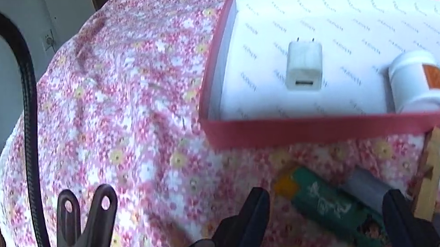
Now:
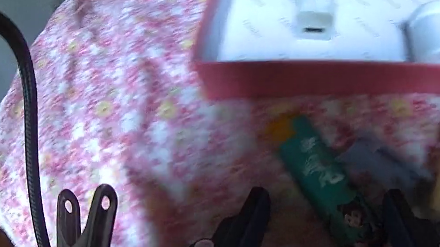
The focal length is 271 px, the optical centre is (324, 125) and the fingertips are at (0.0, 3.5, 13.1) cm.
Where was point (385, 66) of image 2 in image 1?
[369, 118]
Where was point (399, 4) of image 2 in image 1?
[380, 49]
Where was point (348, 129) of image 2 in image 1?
[339, 171]
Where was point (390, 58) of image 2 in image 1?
[373, 107]
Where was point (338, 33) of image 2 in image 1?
[326, 83]
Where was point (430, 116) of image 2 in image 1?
[410, 155]
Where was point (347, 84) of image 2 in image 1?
[336, 132]
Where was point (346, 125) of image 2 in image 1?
[337, 167]
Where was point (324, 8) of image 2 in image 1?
[313, 63]
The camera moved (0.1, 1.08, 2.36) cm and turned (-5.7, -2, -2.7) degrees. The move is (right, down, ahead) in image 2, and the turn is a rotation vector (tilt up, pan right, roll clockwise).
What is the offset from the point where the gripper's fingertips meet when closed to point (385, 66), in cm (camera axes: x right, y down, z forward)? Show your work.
In image 1: (369, 118)
Lens distortion: too large to triangulate
Estimated depth: about 12.9 cm
Right of the camera: about 3.1 cm
Down from the camera: about -2.9 cm
From the fingertips = (right, down, depth) - fingertips = (3.1, -2.9, 12.9) - (0.0, 3.5, 13.1) = (3.1, -6.4, -0.2) cm
Between the fingers? no
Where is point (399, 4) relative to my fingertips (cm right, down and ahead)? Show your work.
In image 1: (380, 49)
Lens distortion: too large to triangulate
Estimated depth: about 19.9 cm
Right of the camera: about 6.1 cm
Down from the camera: about -9.9 cm
From the fingertips = (right, down, depth) - fingertips = (6.1, -9.9, 19.9) - (0.0, 3.5, 13.1) = (6.1, -13.4, 6.8) cm
Between the fingers? no
